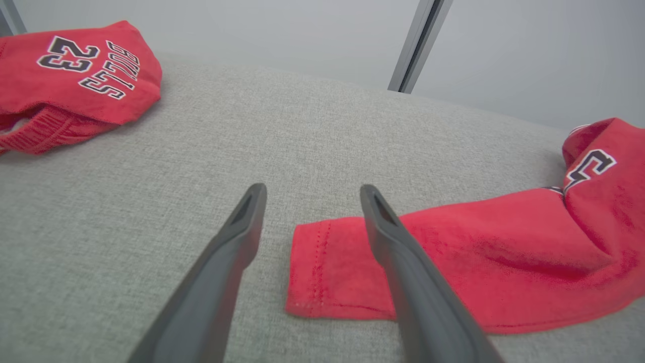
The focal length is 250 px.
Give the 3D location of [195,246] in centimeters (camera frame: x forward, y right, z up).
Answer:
(13.4, -7.0, -4.0)

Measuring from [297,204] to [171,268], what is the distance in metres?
0.078

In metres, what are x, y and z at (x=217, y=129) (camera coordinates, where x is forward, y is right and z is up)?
(0.210, -0.089, 0.038)

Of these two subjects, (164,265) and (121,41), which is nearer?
(164,265)

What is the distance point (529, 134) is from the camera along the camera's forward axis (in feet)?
1.027

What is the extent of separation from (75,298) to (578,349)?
26.1 cm

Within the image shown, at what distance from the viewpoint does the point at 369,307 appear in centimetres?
11.8

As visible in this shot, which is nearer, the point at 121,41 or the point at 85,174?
the point at 85,174

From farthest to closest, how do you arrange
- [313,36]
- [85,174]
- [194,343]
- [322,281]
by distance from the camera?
[313,36] → [85,174] → [322,281] → [194,343]

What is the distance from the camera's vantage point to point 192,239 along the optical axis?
0.137m

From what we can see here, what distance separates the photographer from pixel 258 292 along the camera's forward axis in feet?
0.403

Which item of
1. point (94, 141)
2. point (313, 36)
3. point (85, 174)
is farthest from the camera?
point (313, 36)

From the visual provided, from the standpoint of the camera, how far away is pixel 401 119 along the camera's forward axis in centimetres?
27.8

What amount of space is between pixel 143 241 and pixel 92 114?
0.111 metres

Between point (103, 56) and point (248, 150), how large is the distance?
5.48 inches

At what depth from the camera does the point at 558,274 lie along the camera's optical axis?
0.133 m

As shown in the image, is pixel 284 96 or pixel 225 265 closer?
pixel 225 265

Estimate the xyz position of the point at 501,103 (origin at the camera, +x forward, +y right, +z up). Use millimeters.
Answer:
(627, 472, 184)

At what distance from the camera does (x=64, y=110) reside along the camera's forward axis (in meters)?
0.160

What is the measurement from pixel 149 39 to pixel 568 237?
33.39 inches

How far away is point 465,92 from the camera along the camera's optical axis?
24.57 inches

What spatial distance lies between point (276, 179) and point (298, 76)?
207mm

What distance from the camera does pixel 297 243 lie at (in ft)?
0.409
